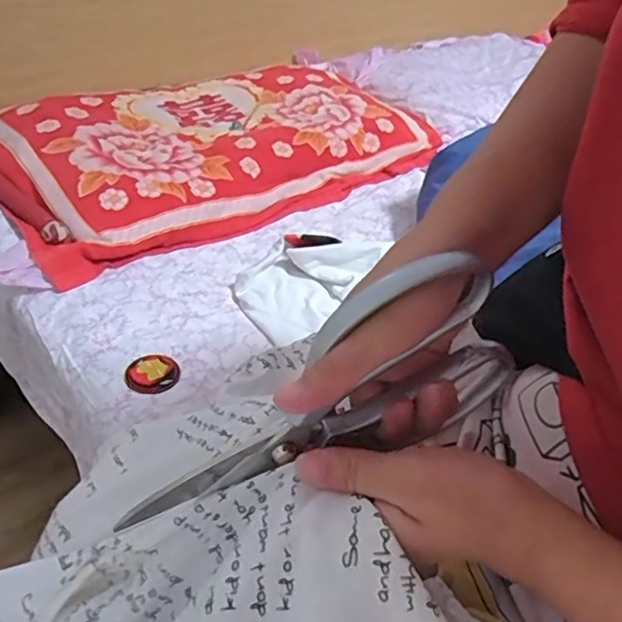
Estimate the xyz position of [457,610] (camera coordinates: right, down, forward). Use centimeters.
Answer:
(7.4, 15.0, 30.2)

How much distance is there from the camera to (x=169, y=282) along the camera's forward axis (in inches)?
26.70

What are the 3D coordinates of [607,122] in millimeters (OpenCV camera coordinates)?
(116, -74, 235)

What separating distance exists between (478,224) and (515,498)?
12.0 cm

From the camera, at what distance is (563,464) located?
1.031 ft

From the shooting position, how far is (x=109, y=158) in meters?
0.78

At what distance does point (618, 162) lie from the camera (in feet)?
0.76

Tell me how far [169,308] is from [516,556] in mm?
466

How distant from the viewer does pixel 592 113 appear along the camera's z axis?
0.24 m

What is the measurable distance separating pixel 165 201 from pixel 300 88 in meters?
0.46

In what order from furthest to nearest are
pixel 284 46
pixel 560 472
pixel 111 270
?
pixel 284 46
pixel 111 270
pixel 560 472

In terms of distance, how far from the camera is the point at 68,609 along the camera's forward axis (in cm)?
30.4

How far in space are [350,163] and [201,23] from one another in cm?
41.7

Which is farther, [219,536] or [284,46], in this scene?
[284,46]

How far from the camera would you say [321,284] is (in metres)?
0.69

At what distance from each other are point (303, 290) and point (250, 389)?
0.31m

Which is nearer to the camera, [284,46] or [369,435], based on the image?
[369,435]

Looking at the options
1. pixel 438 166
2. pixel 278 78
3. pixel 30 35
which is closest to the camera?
pixel 438 166

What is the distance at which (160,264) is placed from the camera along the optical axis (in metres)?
0.70

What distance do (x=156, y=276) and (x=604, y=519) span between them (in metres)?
0.52

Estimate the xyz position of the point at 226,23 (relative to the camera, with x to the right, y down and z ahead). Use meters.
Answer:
(-0.157, -0.536, 1.123)

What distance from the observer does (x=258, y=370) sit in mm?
395
